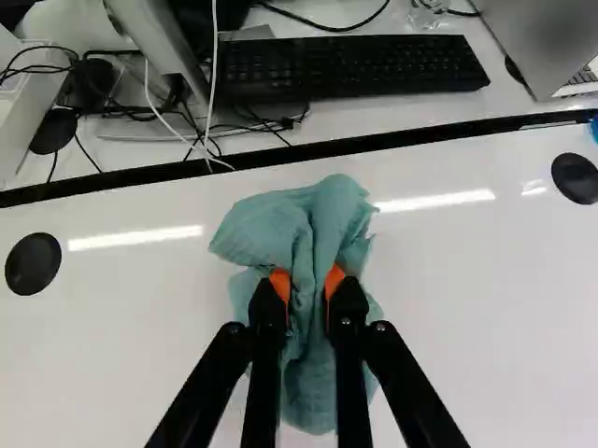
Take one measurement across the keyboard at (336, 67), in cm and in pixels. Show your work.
Actual size ≈ 42.3 cm
Edge pixels: (217, 73), (479, 61)
Size in pixels = √((479 - 217)² + (73 - 61)²) = 262 px
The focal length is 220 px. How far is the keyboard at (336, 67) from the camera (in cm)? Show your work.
Depth = focal length × actual size / size in pixels = 220 × 42.3 / 262 = 35.5 cm
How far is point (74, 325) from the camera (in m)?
0.280
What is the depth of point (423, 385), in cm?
9.5
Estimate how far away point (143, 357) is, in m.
0.272
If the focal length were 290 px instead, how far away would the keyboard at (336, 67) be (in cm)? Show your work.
Depth = focal length × actual size / size in pixels = 290 × 42.3 / 262 = 46.8 cm
